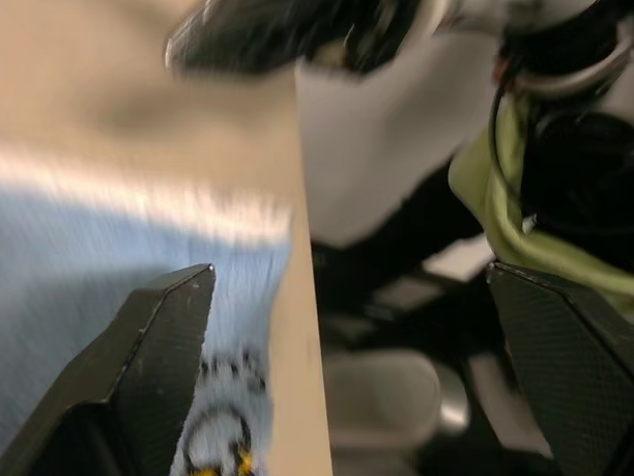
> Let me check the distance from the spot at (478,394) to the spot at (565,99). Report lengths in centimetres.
Approximately 26.1cm.
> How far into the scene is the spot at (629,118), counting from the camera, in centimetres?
Its depth is about 25.6cm.
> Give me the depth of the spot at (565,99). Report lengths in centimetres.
Somewhere near 26.7cm.
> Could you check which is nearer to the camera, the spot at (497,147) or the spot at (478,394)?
That would be the spot at (497,147).
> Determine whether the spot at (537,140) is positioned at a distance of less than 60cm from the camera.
yes
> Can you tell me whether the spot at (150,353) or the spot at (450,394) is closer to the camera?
Going with the spot at (150,353).
